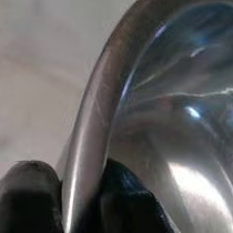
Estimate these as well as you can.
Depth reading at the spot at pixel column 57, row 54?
The range from the camera to the spot at pixel column 57, row 54 is 79.8 cm.
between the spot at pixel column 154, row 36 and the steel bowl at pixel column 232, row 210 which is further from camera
Between the spot at pixel column 154, row 36 and the steel bowl at pixel column 232, row 210, the one lying at greater depth is the steel bowl at pixel column 232, row 210.
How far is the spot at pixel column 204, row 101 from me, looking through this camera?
In camera coordinates, the spot at pixel column 204, row 101 has a depth of 18.6 cm.
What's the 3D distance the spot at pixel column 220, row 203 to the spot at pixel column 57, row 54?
The vector from the spot at pixel column 220, row 203 to the spot at pixel column 57, row 54 has a length of 63.9 cm.
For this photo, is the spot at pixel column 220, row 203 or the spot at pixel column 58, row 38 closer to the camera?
Of the spot at pixel column 220, row 203 and the spot at pixel column 58, row 38, the shallower in depth is the spot at pixel column 220, row 203.
